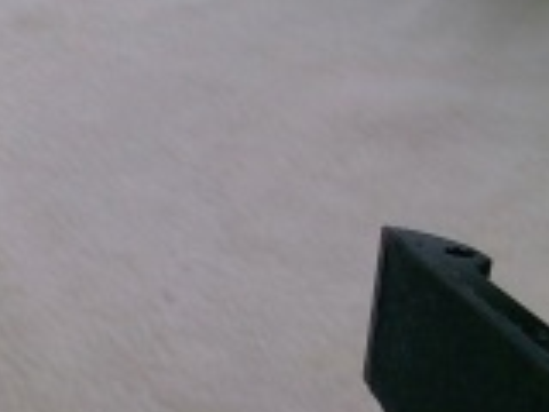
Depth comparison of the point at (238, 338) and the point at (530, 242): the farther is the point at (530, 242).
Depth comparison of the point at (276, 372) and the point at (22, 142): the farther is the point at (22, 142).
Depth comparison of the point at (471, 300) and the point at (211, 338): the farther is the point at (211, 338).
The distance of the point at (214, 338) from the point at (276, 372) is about 2 centimeters.
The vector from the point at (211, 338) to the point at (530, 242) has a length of 11 centimeters.
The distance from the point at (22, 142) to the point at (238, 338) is 10 centimeters.
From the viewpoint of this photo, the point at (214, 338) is 20 centimeters away.
